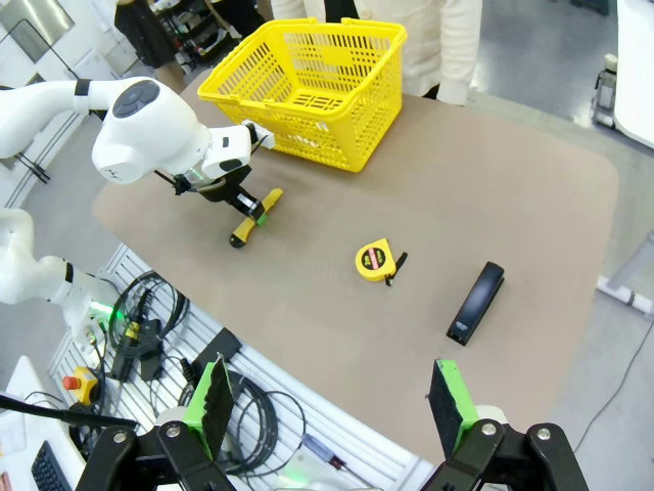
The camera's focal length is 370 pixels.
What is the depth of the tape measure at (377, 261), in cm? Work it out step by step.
Real size ~ 6.4 cm
Edges: (367, 280), (388, 243)
Apparent size = sqrt((388 - 367)**2 + (280 - 243)**2) = 43 px
Distance = focal length * real size / apparent size = 370 * 6.4 / 43 = 55.1 cm
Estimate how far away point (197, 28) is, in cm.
248.5
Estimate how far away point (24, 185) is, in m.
3.03
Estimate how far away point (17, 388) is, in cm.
83.9
